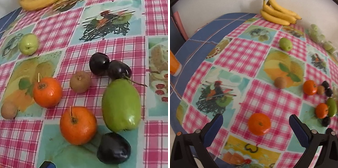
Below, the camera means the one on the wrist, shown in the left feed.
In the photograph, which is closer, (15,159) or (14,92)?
(15,159)

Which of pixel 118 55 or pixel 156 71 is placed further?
pixel 118 55

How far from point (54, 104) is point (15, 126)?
79mm

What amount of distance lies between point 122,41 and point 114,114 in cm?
12.7

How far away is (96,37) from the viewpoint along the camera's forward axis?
0.252 meters

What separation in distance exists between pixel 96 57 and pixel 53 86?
59mm

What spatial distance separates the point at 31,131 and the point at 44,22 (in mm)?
268

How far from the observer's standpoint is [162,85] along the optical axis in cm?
16.2

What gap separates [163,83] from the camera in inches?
6.43

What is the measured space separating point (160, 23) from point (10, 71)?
283 mm

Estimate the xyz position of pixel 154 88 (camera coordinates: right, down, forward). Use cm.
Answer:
(7.5, 0.3, 16.4)

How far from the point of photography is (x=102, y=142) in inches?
5.22

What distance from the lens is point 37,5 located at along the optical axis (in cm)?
43.9

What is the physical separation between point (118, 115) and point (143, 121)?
1.35 inches

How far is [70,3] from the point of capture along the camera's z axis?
37.5 cm

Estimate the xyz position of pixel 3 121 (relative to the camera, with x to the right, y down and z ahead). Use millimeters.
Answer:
(-133, 53, 239)

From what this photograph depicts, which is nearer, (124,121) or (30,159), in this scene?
(124,121)

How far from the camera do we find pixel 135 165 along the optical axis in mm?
127

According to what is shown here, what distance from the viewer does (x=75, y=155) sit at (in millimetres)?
157

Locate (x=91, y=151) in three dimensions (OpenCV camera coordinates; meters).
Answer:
(0.006, 0.066, 0.152)

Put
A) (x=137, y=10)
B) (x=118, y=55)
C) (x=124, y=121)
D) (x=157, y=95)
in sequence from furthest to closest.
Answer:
1. (x=137, y=10)
2. (x=118, y=55)
3. (x=157, y=95)
4. (x=124, y=121)

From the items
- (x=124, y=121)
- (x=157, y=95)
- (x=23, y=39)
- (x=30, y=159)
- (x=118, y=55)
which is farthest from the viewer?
(x=23, y=39)

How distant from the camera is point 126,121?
0.425 ft
